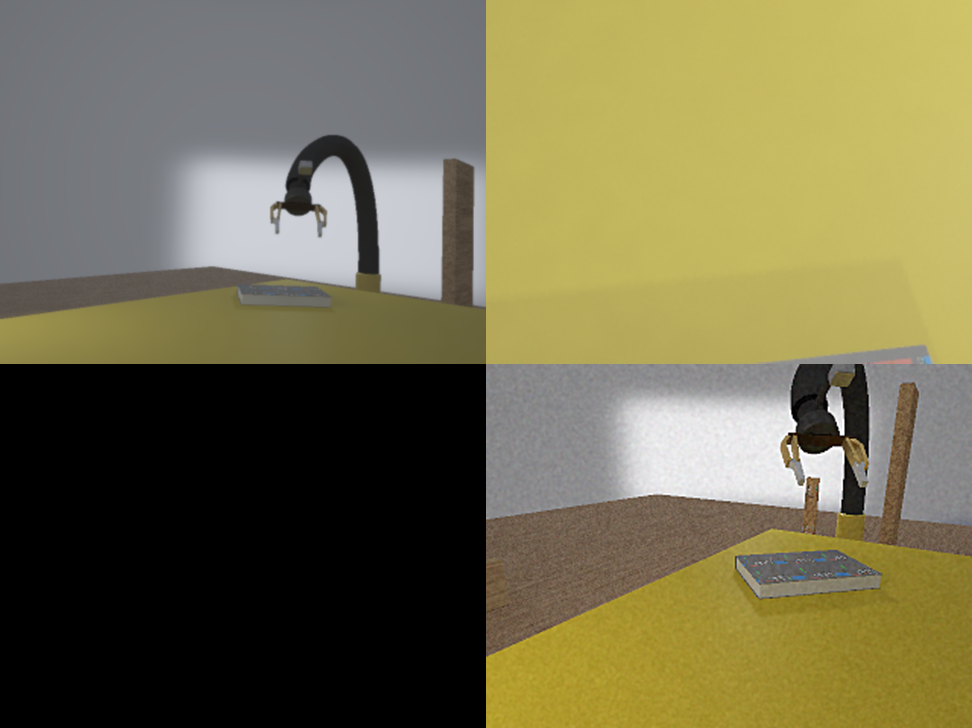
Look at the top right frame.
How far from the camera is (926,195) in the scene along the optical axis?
0.421m

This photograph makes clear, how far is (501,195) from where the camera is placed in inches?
14.80

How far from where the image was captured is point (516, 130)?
0.402 m

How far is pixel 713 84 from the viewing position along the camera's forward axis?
1.459 feet

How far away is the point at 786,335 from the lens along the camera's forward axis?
35.9 centimetres

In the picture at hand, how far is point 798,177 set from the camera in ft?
1.360

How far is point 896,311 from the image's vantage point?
0.376m

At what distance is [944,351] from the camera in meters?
0.368
